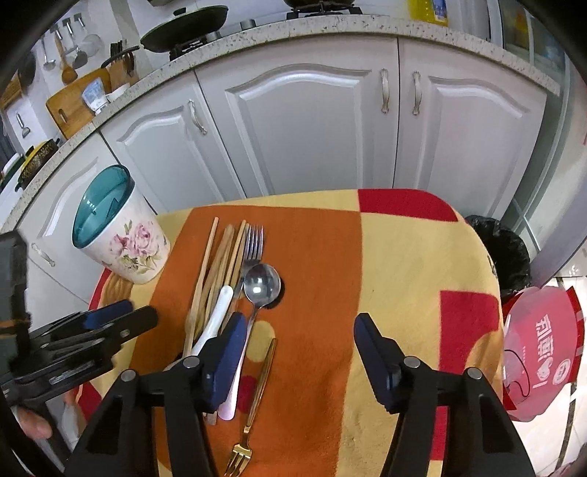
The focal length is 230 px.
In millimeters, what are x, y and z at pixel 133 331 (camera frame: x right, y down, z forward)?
(-121, 52, 130)

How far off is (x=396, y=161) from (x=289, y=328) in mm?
507

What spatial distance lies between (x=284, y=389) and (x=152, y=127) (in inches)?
27.98

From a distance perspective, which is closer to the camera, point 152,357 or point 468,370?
point 468,370

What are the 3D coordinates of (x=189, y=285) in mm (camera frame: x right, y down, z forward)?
(-131, 31, 257)

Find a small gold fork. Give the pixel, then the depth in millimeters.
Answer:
(253, 411), 163 millimeters

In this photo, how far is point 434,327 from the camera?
0.176 meters

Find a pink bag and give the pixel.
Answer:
(539, 349)

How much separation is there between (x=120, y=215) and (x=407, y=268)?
0.320m

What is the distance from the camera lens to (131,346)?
0.727 feet

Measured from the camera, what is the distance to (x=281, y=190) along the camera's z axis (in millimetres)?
654

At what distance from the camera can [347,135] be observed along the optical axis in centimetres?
46.8

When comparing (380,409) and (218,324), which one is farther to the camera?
(218,324)

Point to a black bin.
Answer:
(506,253)

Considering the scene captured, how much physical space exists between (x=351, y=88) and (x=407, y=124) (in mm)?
152

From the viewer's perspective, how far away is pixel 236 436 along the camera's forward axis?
154 millimetres

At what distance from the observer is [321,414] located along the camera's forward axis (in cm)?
15.7

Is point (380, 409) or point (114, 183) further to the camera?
point (114, 183)

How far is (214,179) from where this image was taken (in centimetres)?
64.7

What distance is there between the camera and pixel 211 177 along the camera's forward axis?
63.7 centimetres
